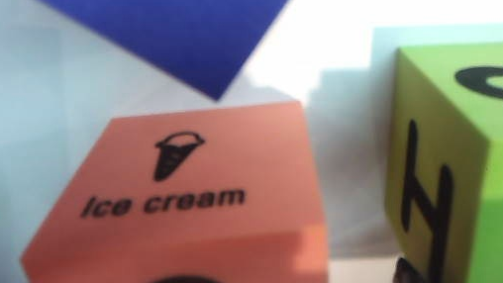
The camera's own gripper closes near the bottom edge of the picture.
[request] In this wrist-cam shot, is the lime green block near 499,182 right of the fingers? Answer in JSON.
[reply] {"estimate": true}
